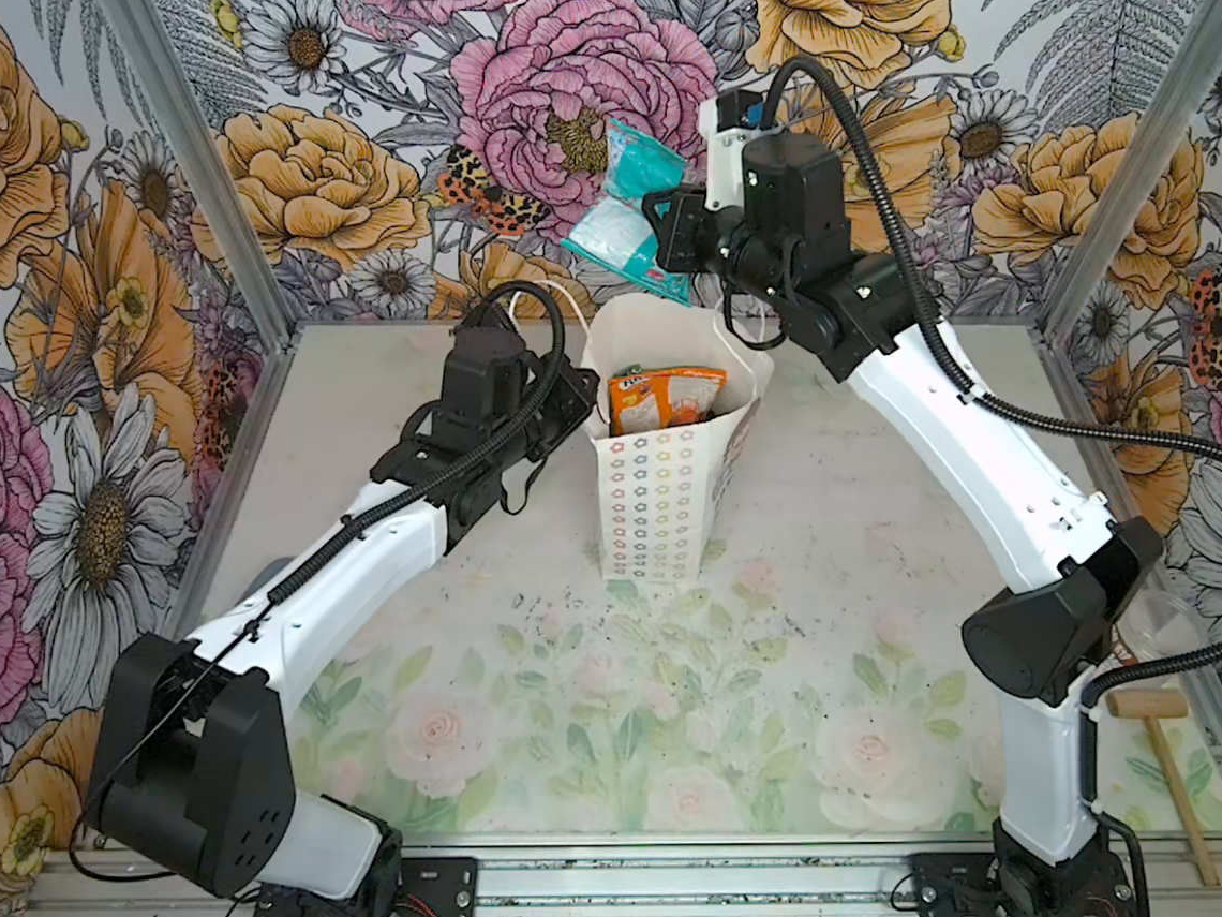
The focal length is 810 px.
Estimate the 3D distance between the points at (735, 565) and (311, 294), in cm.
75.7
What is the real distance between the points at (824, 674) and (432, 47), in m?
0.84
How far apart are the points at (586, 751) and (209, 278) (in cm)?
78.2
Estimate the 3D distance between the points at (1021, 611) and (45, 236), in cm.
90.3
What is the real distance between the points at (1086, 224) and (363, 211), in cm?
101.1
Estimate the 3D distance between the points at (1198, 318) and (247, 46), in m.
1.17
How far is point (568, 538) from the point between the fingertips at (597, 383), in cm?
25.1
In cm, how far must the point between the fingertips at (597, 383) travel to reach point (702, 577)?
28.6
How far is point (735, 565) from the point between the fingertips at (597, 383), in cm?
30.3
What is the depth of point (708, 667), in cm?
90.4
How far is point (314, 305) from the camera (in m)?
1.26
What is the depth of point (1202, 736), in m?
0.87
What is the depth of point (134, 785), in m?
0.44
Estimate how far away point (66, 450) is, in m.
0.81
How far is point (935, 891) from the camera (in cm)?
75.6
